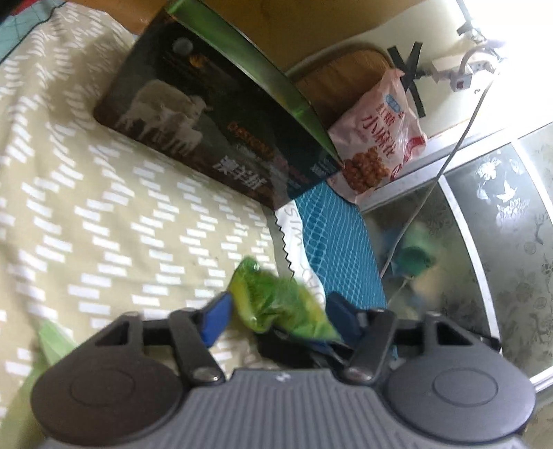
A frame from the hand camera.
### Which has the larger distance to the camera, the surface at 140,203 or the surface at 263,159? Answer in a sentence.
Of the surface at 140,203 and the surface at 263,159, the one with the larger depth is the surface at 263,159.

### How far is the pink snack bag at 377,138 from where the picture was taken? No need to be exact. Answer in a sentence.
From the lens, the pink snack bag at 377,138 is about 38 centimeters away.

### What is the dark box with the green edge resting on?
The dark box is on the beige cloth with the white dash pattern.

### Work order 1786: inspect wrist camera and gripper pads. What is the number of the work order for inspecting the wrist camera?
1786

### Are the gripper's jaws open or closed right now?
They look mostly closed, around something green.

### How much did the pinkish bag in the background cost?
The photo can't tell me that.

